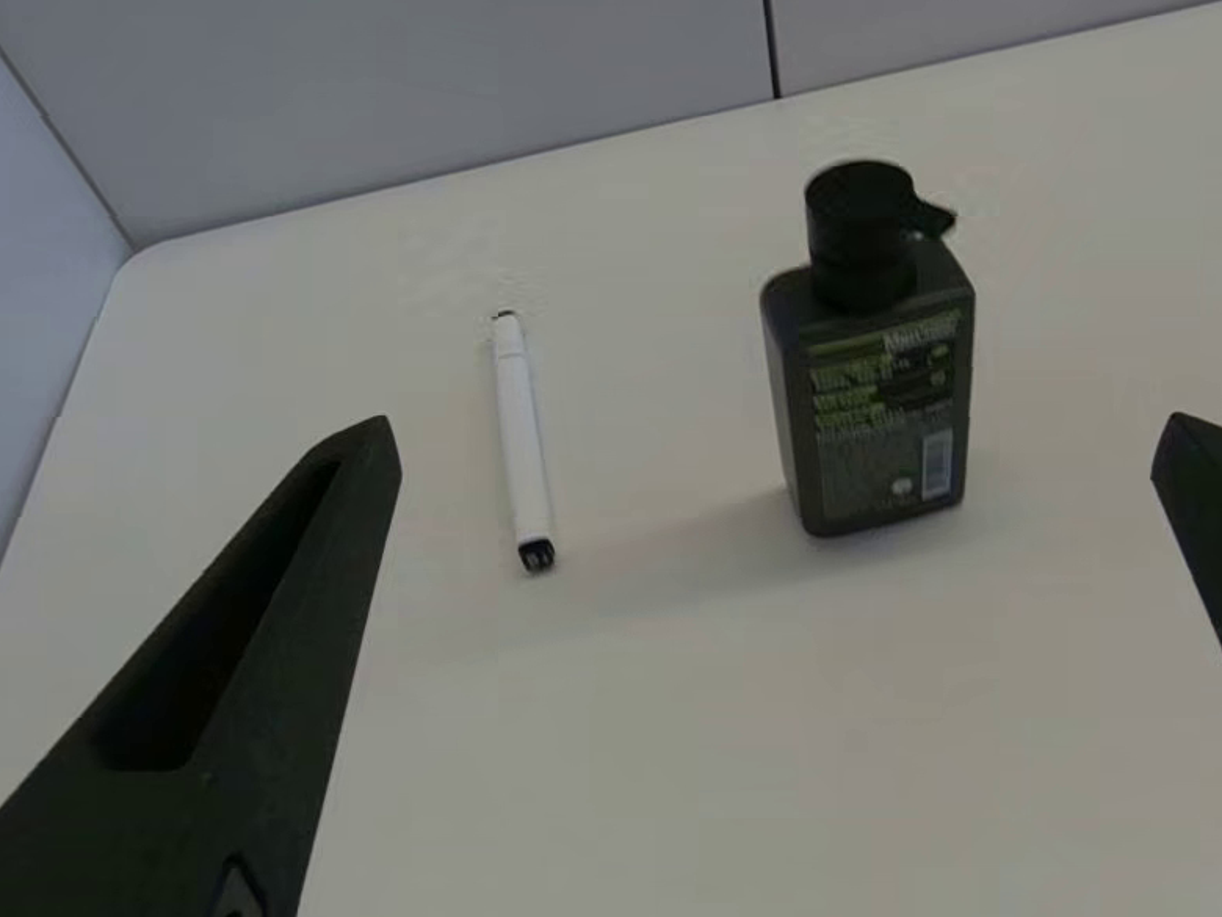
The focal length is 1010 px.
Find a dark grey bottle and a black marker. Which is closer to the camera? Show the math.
Dark grey bottle: at (868, 364), depth: about 31.9 cm
Black marker: at (519, 441), depth: about 43.1 cm
Depths: 31.9 < 43.1
Answer: dark grey bottle
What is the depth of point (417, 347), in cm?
50.3
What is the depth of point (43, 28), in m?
0.525
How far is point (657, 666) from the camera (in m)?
0.355
